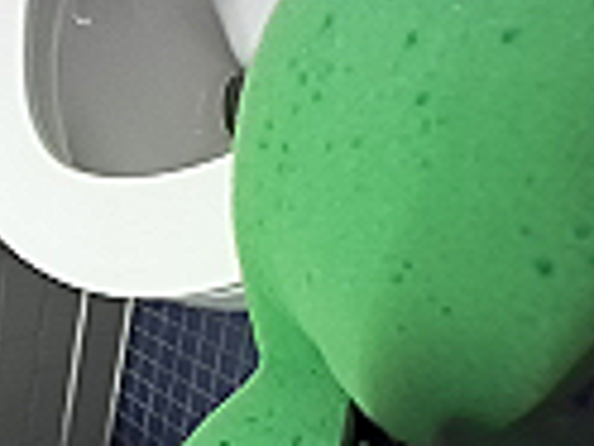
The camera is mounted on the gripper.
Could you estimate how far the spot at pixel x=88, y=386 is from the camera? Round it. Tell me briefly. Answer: 93 cm, roughly.
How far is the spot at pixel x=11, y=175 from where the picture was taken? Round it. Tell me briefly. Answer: Close to 35 cm.
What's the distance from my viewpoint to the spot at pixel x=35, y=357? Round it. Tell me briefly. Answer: About 83 cm.
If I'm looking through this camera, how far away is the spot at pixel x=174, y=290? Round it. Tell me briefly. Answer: It's about 26 cm away.
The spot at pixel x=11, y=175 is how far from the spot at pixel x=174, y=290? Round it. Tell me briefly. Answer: About 20 cm.
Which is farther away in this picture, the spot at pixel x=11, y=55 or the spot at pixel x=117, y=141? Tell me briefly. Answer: The spot at pixel x=117, y=141 is deeper.
